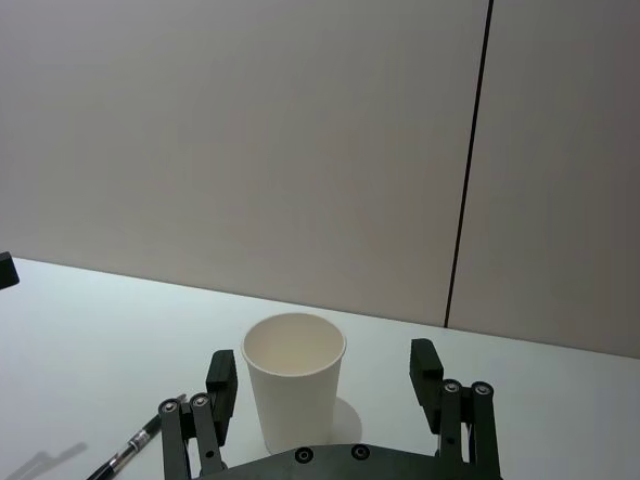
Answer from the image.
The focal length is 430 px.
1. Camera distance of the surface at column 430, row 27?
425 mm.
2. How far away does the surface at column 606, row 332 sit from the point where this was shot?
515 mm.
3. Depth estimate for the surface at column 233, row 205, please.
587 mm.
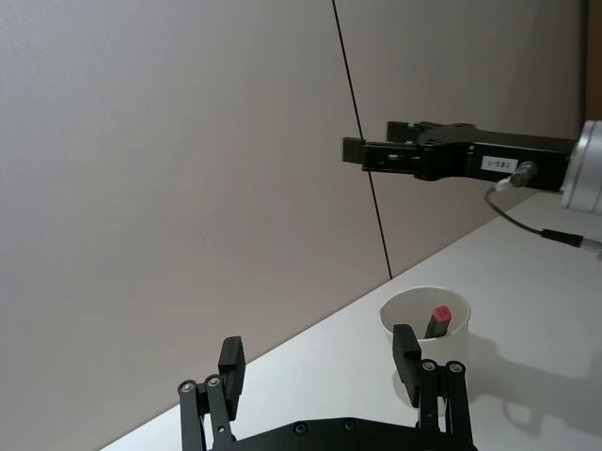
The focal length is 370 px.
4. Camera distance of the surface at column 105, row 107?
390 mm.
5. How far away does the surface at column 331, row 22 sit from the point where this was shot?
495 mm.
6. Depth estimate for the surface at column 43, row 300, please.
394 mm.
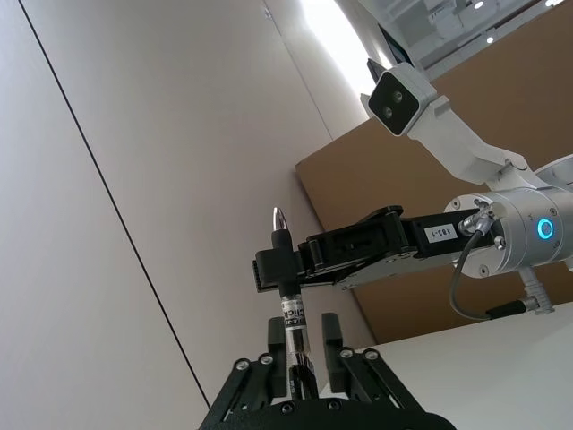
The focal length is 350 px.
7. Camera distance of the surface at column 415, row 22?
3411 mm.
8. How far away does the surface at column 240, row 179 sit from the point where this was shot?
806 mm.
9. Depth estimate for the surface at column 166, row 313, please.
538 mm.
